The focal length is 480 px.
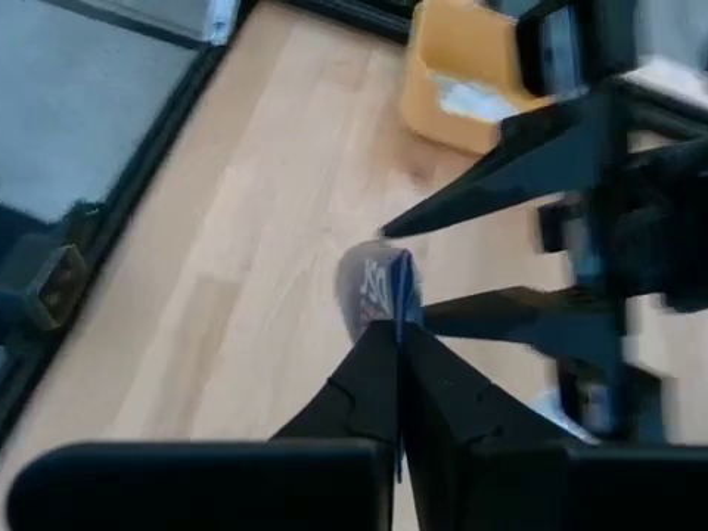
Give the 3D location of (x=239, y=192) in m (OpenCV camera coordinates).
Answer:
(-0.098, -0.063, 0.410)

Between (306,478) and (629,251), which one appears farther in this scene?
(629,251)

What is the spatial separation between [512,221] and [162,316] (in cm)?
33.0

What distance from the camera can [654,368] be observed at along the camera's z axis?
0.423 metres

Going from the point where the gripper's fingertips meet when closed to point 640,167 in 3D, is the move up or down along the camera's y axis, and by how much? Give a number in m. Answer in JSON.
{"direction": "up", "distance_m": 0.054}

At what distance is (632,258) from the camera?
0.585ft

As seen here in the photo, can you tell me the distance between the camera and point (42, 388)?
299 millimetres

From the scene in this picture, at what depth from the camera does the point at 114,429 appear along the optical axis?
0.296 metres

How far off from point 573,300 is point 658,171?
0.182ft

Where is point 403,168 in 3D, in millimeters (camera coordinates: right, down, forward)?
(48, -95, 471)

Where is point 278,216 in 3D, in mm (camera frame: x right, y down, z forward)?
(-65, -42, 408)

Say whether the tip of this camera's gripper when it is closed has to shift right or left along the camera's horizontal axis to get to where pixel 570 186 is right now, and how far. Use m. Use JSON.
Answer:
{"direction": "right", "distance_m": 0.066}

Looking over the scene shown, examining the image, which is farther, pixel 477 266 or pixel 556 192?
pixel 477 266

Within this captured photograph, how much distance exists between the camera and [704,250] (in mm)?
166

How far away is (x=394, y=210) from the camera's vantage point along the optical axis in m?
0.441

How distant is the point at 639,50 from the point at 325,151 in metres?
0.325

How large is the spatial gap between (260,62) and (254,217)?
20.0 centimetres

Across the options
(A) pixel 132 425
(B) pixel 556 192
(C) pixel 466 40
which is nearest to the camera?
(B) pixel 556 192

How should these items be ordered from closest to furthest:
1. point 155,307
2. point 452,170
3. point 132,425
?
point 132,425, point 155,307, point 452,170

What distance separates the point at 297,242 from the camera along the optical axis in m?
0.398

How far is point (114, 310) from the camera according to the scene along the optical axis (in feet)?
1.096

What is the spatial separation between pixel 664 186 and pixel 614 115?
0.031 m

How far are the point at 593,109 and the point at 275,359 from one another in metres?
0.258

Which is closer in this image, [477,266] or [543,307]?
[543,307]

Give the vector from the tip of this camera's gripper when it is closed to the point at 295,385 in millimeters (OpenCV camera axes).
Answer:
(-52, 66, 228)

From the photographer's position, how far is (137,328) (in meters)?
0.332

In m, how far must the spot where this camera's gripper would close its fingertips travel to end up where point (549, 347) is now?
0.099
